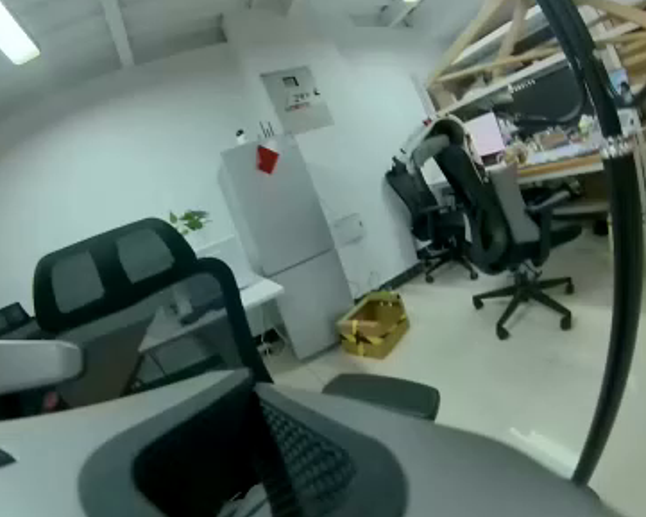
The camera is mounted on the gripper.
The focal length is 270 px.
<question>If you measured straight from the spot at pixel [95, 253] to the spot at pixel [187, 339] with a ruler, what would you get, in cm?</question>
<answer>approximately 29.2cm</answer>
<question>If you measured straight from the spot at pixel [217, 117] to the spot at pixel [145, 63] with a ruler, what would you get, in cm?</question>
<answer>approximately 84.0cm</answer>
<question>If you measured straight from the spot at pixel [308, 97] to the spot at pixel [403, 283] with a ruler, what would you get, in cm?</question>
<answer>approximately 182.5cm</answer>
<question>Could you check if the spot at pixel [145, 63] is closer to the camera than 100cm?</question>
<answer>no</answer>
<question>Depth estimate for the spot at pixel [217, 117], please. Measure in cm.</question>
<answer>approximately 191.5cm</answer>
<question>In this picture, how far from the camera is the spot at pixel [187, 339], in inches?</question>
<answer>approximately 22.3in</answer>
